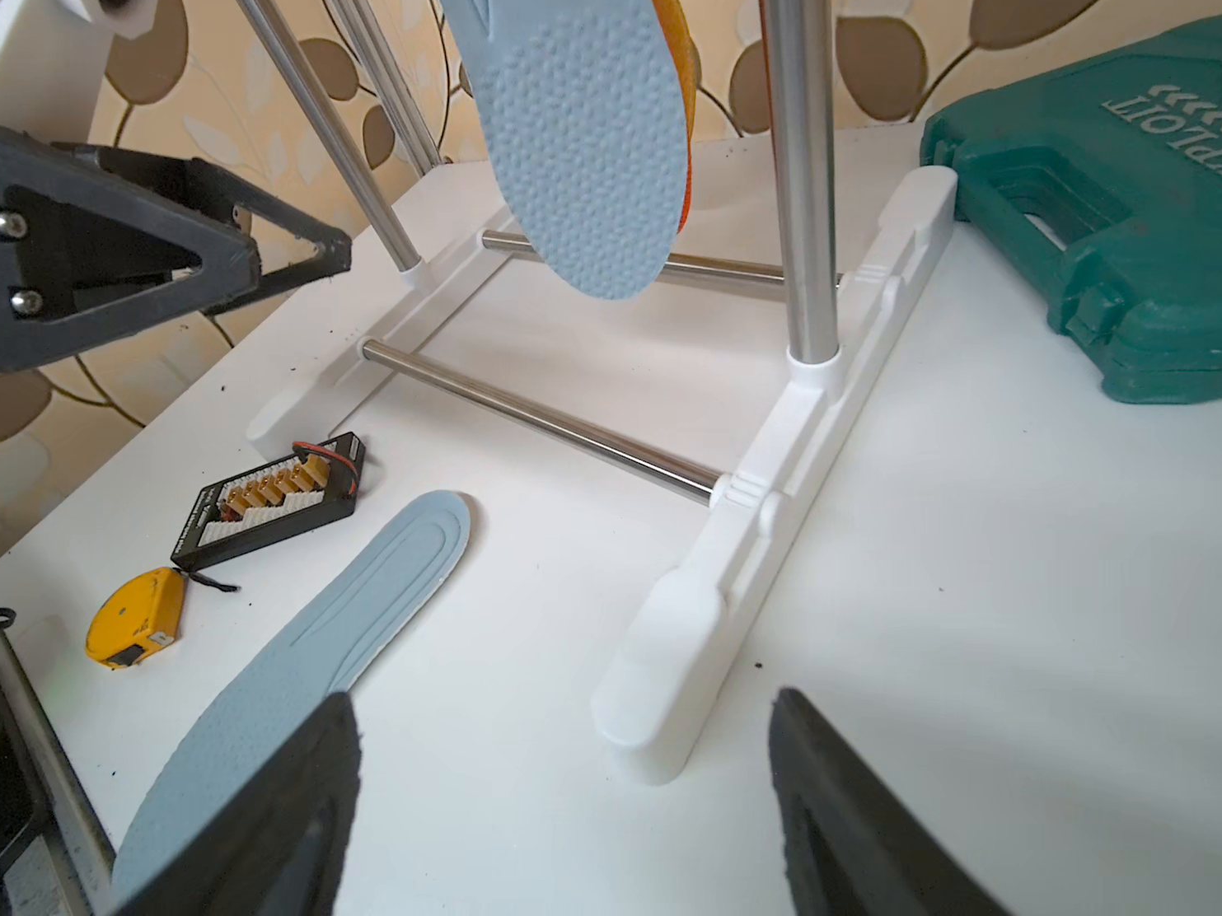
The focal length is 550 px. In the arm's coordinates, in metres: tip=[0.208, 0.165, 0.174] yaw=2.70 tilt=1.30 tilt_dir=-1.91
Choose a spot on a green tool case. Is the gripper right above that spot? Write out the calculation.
Green tool case: pixel (1163, 148)
Spot straight below the gripper: (714, 896)
Gap right in the image ~ 0.294 m
Gap up in the image ~ 0.266 m
Image right, in the arm's axes = (cos(yaw), sin(yaw)) = (cos(2.70), sin(2.70)) = (-0.904, 0.427)
Image up, in the arm's axes = (-sin(yaw), cos(yaw)) = (-0.427, -0.904)
Move = gap right * image right + gap up * image up = 0.294 * (-0.904, 0.427) + 0.266 * (-0.427, -0.904) = (-0.379, -0.115) m
Target = tip + move = (0.208, 0.165) + (-0.379, -0.115) = (-0.171, 0.050) m
Distance to move = sqrt((-0.379)**2 + (-0.115)**2) = 0.396 m
Lined up (within 0.02 m)? 0.396 >= 0.02, so no
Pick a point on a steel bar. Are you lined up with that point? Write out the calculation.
Steel bar: pixel (673, 471)
Spot straight below the gripper: (714, 896)
Gap right in the image ~ 0.013 m (measured parallel to the ground, though from here the point appears left of the landing spot)
Gap up in the image ~ 0.179 m
Image right, in the arm's axes = (cos(yaw), sin(yaw)) = (cos(2.70), sin(2.70)) = (-0.904, 0.427)
Image up, in the arm's axes = (-sin(yaw), cos(yaw)) = (-0.427, -0.904)
Move = gap right * image right + gap up * image up = 0.013 * (-0.904, 0.427) + 0.179 * (-0.427, -0.904) = (-0.088, -0.156) m
Target = tip + move = (0.208, 0.165) + (-0.088, -0.156) = (0.120, 0.009) m
Distance to move = sqrt((-0.088)**2 + (-0.156)**2) = 0.179 m
Lined up (within 0.02 m)? 0.179 >= 0.02, so no
